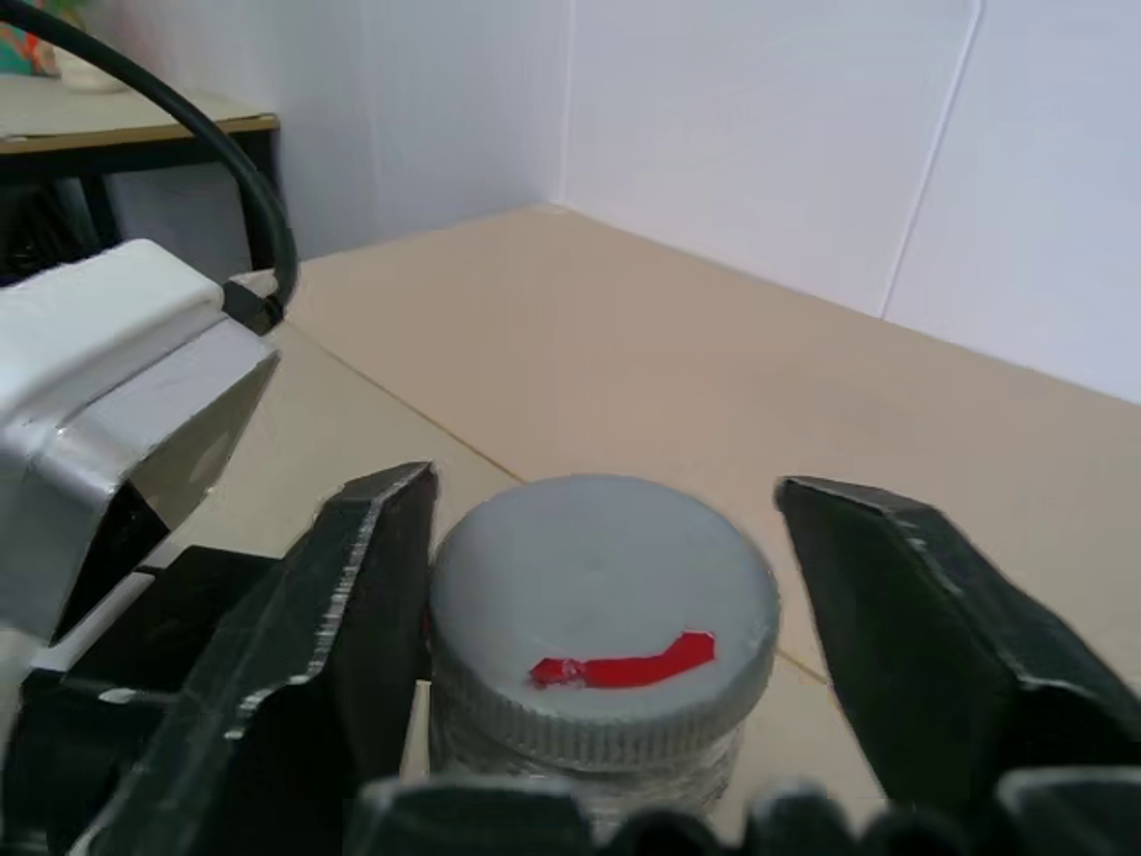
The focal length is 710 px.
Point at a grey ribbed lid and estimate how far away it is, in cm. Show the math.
Pixel: (576, 566)
Opposite edges: (432, 623), (778, 623)
Size in the image = 778 - 432 = 346 px
Real size ≈ 4.2 cm
Depth = focal length · real size / size in the image = 710 · 4.2 / 346 = 8.6 cm
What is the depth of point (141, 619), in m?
0.116
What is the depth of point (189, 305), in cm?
10.2
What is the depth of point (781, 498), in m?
0.107
